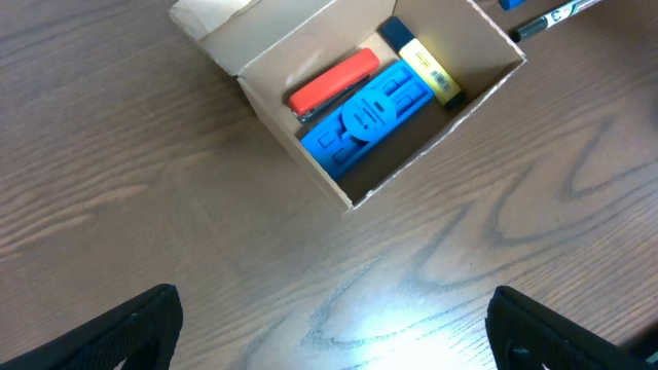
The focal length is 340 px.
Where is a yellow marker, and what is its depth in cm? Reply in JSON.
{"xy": [398, 36], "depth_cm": 35.8}
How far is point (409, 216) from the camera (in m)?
0.347
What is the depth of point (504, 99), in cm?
36.9
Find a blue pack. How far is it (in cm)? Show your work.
Pixel: (396, 94)
Endpoints: (350, 98), (384, 137)
Apparent size = sqrt((384 - 350)**2 + (137 - 98)**2) = 52 px
Actual size ~ 5.1 cm
Depth = focal length * actual size / apparent size = 340 * 5.1 / 52 = 33.3 cm
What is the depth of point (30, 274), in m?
0.327
